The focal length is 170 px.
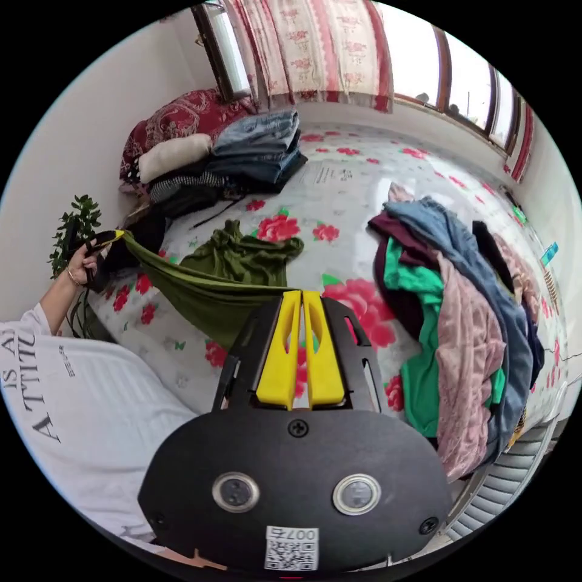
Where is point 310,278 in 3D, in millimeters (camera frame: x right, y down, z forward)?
(56, -50, 486)

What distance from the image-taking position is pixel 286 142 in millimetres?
503

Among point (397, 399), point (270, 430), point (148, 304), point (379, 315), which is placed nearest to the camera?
point (270, 430)

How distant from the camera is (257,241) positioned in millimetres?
558

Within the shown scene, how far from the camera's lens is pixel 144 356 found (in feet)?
1.442

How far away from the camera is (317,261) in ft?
1.671

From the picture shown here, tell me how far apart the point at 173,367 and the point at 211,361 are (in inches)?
5.71

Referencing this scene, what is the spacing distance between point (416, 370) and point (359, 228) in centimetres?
47.9

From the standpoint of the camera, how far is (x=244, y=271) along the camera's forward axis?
514 mm

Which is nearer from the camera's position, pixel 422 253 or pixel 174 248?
pixel 422 253

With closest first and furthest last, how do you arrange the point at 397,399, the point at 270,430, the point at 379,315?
the point at 270,430
the point at 397,399
the point at 379,315

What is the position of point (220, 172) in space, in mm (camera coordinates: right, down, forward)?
(-322, -570, 627)

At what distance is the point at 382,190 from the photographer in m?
0.641

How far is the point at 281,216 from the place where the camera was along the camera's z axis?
0.624 m

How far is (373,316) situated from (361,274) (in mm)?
129

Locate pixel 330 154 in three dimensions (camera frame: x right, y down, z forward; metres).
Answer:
(0.259, -0.914, 0.859)

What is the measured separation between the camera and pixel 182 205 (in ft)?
2.284

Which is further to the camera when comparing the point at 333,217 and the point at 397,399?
the point at 333,217

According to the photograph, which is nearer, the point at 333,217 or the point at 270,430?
the point at 270,430

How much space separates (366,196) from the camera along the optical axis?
2.057 feet

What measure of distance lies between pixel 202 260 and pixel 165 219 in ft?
1.440

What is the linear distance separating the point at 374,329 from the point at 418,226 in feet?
1.162

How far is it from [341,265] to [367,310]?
0.158 m
